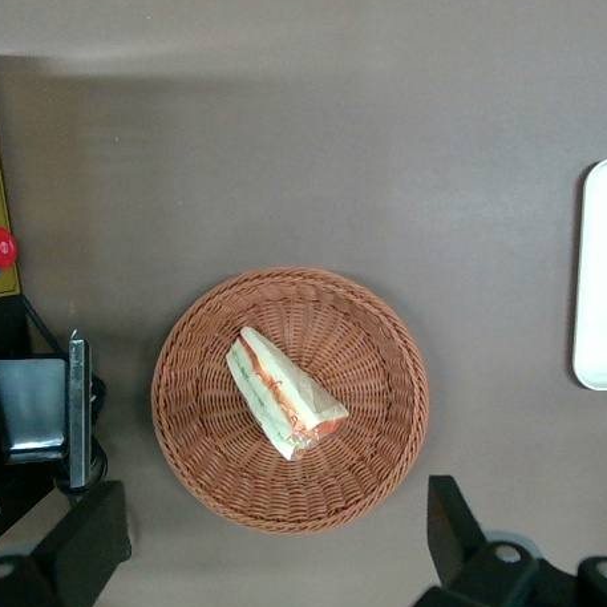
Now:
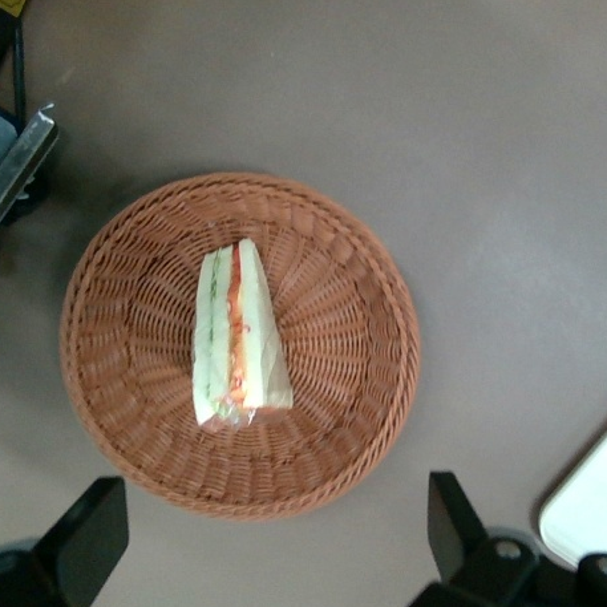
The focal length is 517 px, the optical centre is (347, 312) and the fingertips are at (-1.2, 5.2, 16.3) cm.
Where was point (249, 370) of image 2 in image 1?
[297, 407]
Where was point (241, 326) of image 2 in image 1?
[274, 383]
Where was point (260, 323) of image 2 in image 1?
[286, 373]
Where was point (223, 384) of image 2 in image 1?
[287, 425]
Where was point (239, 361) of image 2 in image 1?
[287, 405]
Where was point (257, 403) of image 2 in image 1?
[314, 423]
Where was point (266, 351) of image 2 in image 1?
[301, 388]
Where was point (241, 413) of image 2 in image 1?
[308, 436]
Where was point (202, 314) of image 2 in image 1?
[247, 392]
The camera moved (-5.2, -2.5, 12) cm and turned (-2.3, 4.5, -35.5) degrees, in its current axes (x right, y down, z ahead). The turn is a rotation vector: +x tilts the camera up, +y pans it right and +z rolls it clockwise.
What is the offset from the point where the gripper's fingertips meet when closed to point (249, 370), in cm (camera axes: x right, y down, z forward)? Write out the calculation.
Same point in image 1: (297, 407)
Lens distortion: small
Corrected for the turn = (297, 407) rotated by (2.3, -4.5, 35.5) degrees = (218, 329)
Disparity in y = 329 - 370 = -41 px
Pixels from centre = 329 - 312 = 17 px
Depth = (focal length × move down - pixels from centre × move ahead) / disparity = (517 × (-2.5) - 17 × 12) / (-41) = (-1292.5 - 204) / (-41) = -1496.5 / (-41) = 36.5 cm
Right of the camera = (x - centre x) × depth / focal length = (249 - 347) × 36.5 / 517 = -6.9 cm
Down from the camera = (y - centre y) × depth / focal length = (370 - 312) × 36.5 / 517 = 4.1 cm
From the fingertips = (right, down, depth) - fingertips = (-6.9, 4.1, 36.5) - (-1.2, 5.2, 16.3) = (-5.7, -1.1, 20.2) cm
Between the fingers? no
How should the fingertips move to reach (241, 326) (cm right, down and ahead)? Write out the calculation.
Same point in image 1: (274, 383)
Lens distortion: small
Corrected for the turn = (274, 383) rotated by (2.3, -4.5, 35.5) degrees = (213, 296)
Disparity in y = 296 - 326 = -30 px
Pixels from centre = 296 - 312 = -16 px
Depth = (focal length × move down - pixels from centre × move ahead) / disparity = (517 × (-2.5) - (-16) × 12) / (-30) = (-1292.5 - (-192)) / (-30) = -1100.5 / (-30) = 36.7 cm
Right of the camera = (x - centre x) × depth / focal length = (241 - 347) × 36.7 / 517 = -7.5 cm
Down from the camera = (y - centre y) × depth / focal length = (326 - 312) × 36.7 / 517 = 1.0 cm
From the fingertips = (right, down, depth) - fingertips = (-7.5, 1.0, 36.7) - (-1.2, 5.2, 16.3) = (-6.3, -4.2, 20.4) cm
Between the fingers? no
